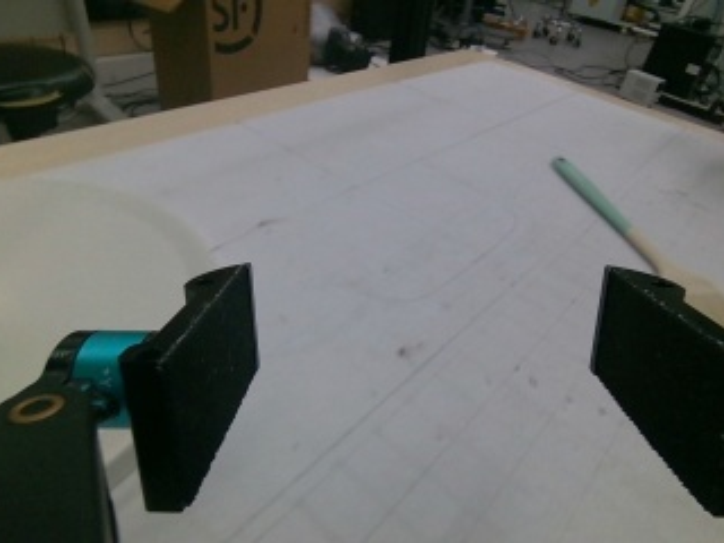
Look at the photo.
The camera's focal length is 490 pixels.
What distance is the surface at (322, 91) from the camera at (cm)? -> Around 47.8 cm
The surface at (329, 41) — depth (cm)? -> Around 244.2 cm
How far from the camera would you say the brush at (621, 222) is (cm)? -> Around 33.3 cm
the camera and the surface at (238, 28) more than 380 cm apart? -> No
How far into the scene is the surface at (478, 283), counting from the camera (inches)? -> Around 10.5 in
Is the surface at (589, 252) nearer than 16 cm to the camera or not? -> No
